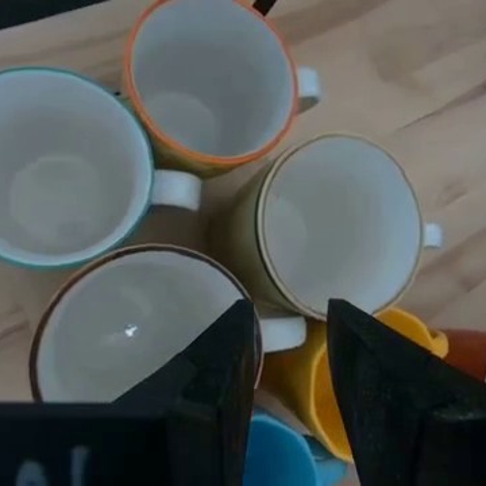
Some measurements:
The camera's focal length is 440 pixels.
the large white mug seen at (141,301) left-right relation to gripper: left
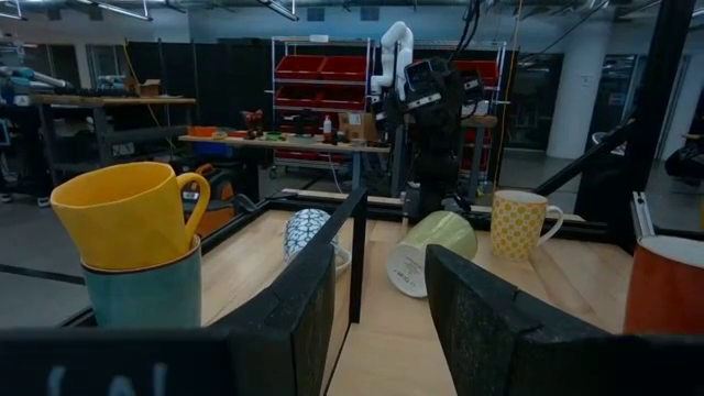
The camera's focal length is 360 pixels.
the red mug left-right relation to gripper: right
